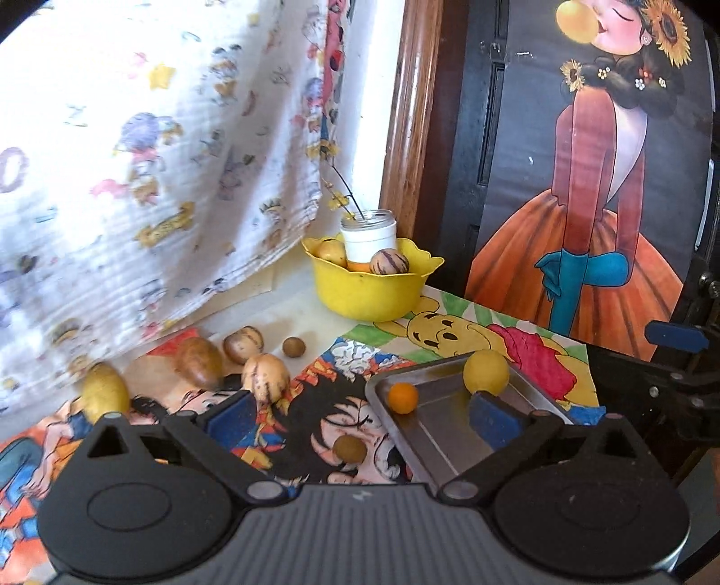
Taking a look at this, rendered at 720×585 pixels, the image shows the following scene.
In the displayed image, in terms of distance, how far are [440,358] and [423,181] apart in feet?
1.147

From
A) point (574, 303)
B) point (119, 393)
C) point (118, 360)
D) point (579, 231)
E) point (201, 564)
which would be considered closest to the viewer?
point (201, 564)

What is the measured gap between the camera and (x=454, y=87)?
2.113 feet

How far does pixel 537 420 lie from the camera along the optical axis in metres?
0.088

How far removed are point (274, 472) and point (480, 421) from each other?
205mm

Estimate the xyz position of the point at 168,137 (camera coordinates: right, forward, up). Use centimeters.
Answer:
(-17.6, 23.5, 15.8)

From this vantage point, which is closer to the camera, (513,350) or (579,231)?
(513,350)

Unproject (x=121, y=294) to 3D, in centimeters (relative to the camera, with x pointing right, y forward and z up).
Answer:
(-23.0, 25.8, 1.6)

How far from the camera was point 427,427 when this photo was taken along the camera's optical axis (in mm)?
330

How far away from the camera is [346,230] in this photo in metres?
0.476

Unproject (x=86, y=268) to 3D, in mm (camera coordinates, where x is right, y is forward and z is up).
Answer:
(-236, 210, 37)

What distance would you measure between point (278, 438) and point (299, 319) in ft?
0.771

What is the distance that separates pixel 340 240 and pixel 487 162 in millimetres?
437

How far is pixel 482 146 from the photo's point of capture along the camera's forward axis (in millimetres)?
695

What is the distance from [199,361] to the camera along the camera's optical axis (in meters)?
0.314

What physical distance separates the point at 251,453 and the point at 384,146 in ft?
1.850

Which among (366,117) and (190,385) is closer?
(190,385)

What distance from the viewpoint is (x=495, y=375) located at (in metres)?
0.349

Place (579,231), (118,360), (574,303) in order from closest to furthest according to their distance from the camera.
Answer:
(118,360), (579,231), (574,303)

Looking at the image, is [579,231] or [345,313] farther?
[579,231]

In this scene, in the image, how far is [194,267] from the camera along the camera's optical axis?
1.157ft

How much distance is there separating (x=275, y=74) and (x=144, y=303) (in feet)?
1.079

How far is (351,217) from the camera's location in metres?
0.490
